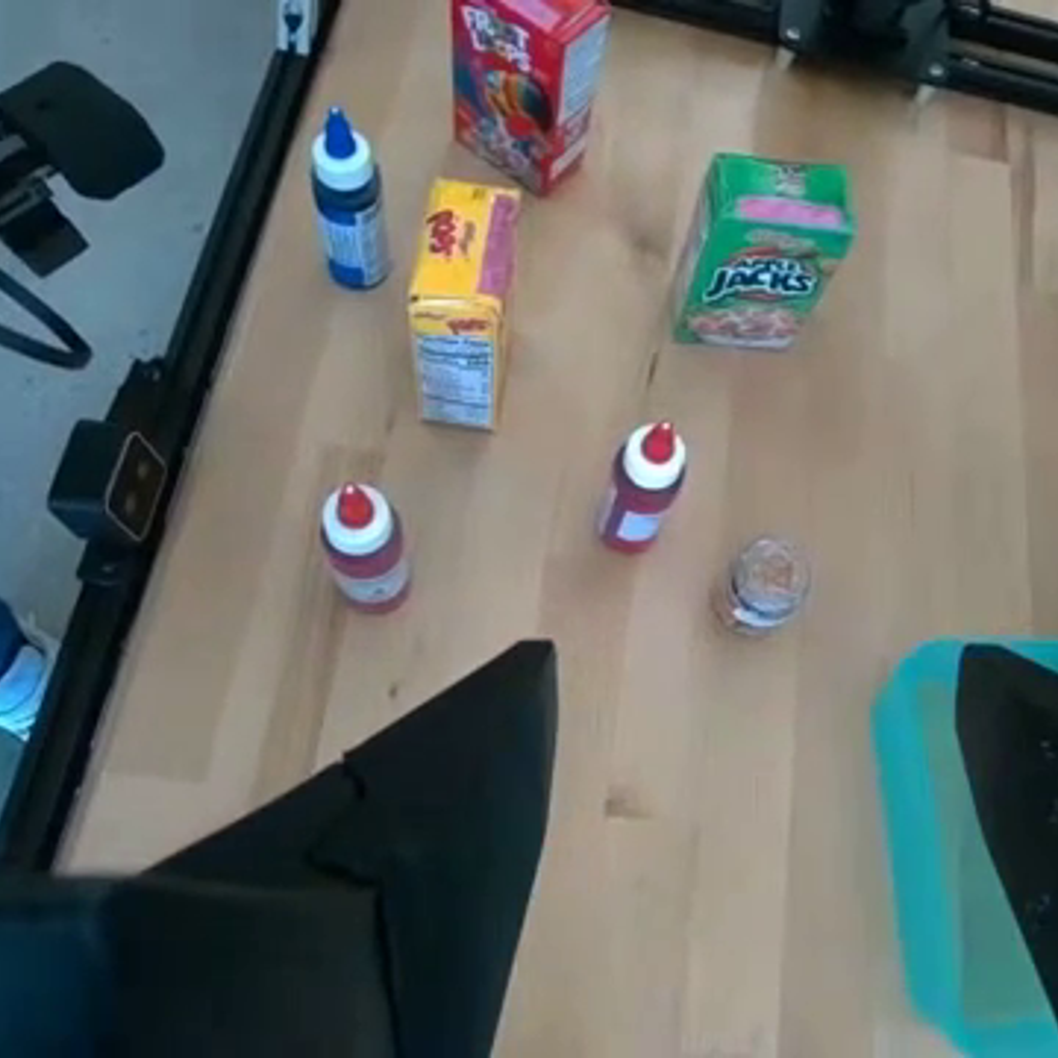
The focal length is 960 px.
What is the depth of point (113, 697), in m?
0.447
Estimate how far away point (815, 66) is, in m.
0.684
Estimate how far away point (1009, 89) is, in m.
0.700
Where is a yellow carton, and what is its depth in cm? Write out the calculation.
Location: (462, 265)
Edge pixels: (409, 298), (503, 307)
Apparent size = √((503 − 409)² + (307 − 298)²) = 94 px
True size ≈ 4.0 cm
Distance = focal length × true size / apparent size = 960 × 4.0 / 94 = 40.9 cm
